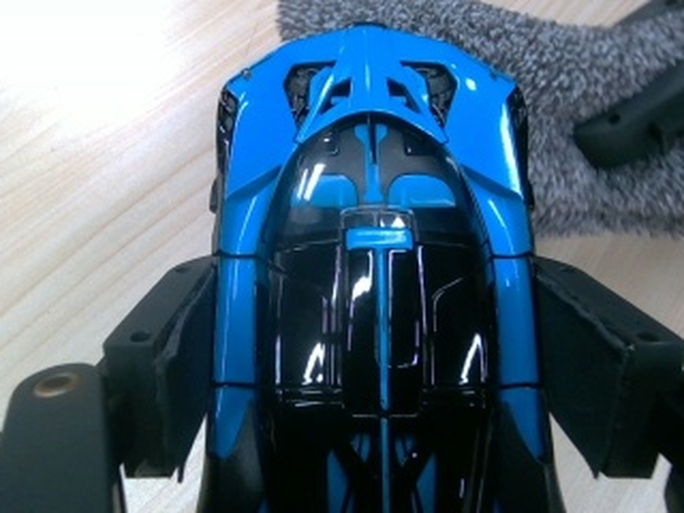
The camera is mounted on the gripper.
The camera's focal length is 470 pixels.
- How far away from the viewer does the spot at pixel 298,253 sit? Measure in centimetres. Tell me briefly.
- About 8.3 centimeters.
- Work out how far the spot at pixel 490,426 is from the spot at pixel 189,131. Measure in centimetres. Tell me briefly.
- About 19.5 centimeters, straight-line.
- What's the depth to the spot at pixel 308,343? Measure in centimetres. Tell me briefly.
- Roughly 8.0 centimeters.
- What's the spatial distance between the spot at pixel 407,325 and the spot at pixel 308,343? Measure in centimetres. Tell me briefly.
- Looks like 1.7 centimeters.
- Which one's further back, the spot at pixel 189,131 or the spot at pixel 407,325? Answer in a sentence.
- The spot at pixel 189,131 is more distant.
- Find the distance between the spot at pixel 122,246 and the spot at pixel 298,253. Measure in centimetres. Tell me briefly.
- Best guess: 13.9 centimeters.
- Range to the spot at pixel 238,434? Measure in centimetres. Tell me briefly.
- 7.7 centimeters or so.
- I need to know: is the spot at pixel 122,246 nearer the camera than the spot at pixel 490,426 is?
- No.
